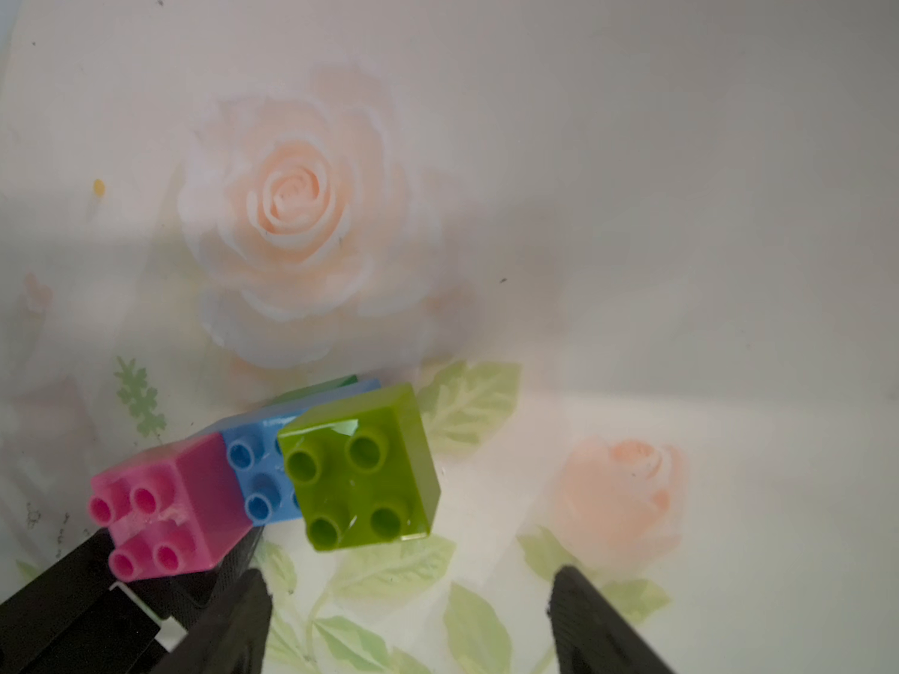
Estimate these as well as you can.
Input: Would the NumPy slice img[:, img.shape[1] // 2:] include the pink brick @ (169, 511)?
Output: No.
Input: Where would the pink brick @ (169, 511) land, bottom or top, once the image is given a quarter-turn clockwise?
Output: Top.
